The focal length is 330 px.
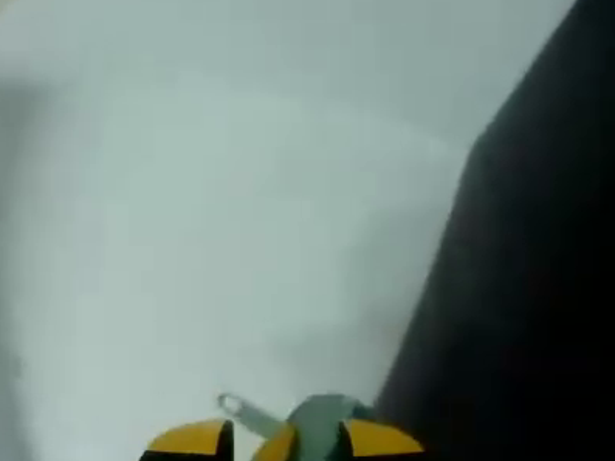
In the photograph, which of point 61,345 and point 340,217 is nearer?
point 340,217

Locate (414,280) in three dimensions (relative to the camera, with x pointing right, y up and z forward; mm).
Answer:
(209, -93, 606)

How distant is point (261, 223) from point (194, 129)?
295 mm

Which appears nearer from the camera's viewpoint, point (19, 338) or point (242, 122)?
point (242, 122)

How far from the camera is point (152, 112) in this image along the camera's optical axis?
0.77m

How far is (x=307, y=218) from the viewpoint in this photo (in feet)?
2.18

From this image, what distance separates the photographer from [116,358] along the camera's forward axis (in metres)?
0.82

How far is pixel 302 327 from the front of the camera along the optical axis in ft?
2.18

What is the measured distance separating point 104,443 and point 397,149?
1366 mm

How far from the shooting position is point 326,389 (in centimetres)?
65.0

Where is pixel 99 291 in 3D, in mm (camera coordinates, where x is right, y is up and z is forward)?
(-628, -171, 835)

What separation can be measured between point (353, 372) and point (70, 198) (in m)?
1.01

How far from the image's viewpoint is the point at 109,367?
0.83m

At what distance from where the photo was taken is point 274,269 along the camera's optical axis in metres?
0.68

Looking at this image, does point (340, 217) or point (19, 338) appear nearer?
point (340, 217)

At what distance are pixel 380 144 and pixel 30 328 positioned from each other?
1.50 m

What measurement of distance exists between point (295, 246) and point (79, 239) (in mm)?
721

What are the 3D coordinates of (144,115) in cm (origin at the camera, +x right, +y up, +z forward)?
(-43.3, 33.0, 77.9)

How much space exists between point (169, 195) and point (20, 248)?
0.91m

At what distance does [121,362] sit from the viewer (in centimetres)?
81.7

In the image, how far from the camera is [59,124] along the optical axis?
2.964 ft
